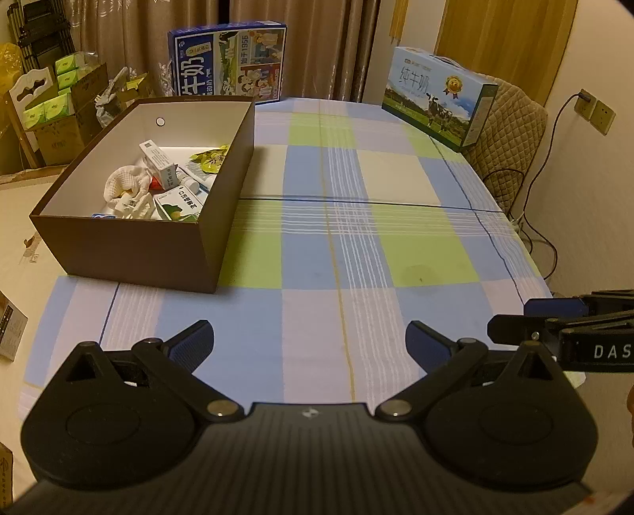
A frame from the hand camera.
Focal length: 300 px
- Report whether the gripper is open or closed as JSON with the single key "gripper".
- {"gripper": "open"}
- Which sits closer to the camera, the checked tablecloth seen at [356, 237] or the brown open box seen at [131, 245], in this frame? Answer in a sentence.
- The nearer one is the brown open box.
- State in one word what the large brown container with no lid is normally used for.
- Storage
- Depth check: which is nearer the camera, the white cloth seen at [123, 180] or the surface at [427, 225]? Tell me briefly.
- Closer: the white cloth seen at [123, 180]
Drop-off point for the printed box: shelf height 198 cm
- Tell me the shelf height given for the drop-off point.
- The shelf height given is 198 cm.
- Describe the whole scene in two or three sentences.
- A black gripper faces a surface covered with a checked cloth in blue, green and white. A brown open box holding assorted small items sits on the left, and two colourful printed boxes stand farther back. Behind them are brown curtains, a quilted chair and a wall socket with a black cable plugged in.
